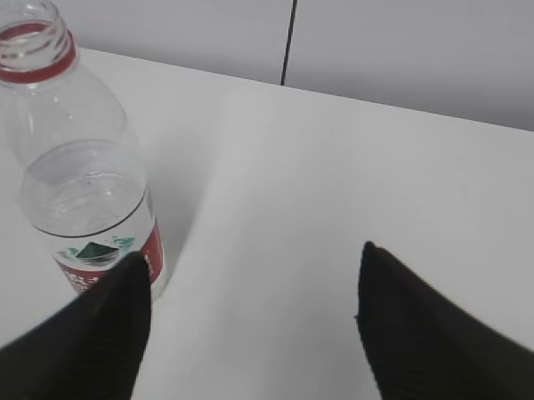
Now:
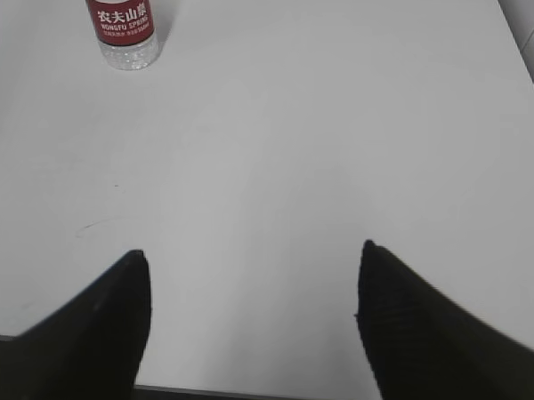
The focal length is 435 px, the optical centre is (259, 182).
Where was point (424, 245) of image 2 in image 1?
out of view
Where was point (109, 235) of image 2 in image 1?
out of view
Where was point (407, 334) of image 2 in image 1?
on the gripper
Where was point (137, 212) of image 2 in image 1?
out of view
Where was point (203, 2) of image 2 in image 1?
[242, 185]
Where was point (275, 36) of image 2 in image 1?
[344, 267]
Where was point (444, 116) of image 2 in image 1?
out of view
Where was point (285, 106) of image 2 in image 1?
out of view
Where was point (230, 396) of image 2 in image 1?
out of view
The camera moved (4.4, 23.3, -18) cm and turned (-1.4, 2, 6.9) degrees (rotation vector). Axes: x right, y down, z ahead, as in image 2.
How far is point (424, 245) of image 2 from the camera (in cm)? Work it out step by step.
In image 1: out of view, so can't triangulate
Depth: about 37.3 cm
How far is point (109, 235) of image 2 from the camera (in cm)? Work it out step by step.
In image 1: out of view, so can't triangulate
Depth: about 37.4 cm
